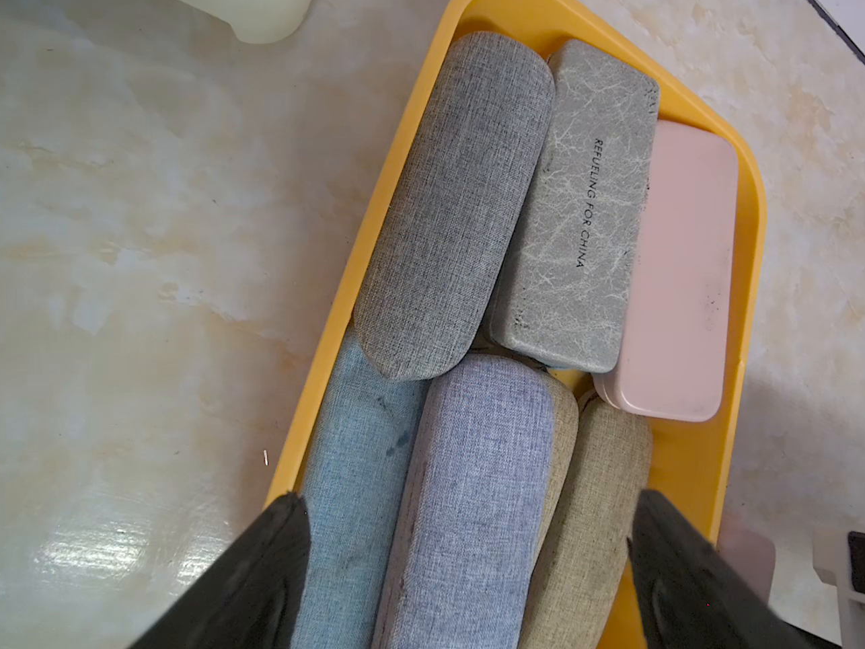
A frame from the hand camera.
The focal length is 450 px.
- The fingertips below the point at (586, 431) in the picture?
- Yep.
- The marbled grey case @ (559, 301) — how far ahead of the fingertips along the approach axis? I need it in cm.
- That'd be 12.9 cm.
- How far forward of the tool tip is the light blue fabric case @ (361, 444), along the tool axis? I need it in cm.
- I'd say 9.2 cm.
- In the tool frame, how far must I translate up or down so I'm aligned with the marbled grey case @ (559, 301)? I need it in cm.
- Move 2.5 cm down.
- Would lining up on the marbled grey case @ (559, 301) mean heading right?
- Yep
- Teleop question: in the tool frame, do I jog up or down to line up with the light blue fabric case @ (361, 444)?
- You'd move down.
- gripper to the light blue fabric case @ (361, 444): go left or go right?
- Left for the light blue fabric case @ (361, 444).
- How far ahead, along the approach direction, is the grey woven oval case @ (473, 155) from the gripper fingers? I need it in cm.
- About 13.9 cm along the axis.
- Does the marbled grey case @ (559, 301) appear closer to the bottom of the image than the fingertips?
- Nope.
